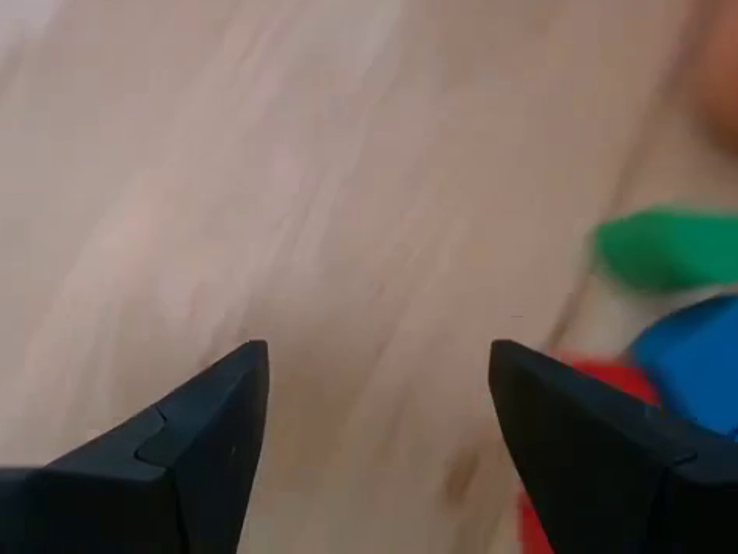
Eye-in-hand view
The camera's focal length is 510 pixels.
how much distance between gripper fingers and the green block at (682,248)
0.106 m
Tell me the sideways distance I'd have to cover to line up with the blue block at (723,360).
0.108 m to the right
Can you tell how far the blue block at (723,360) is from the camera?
0.149 m
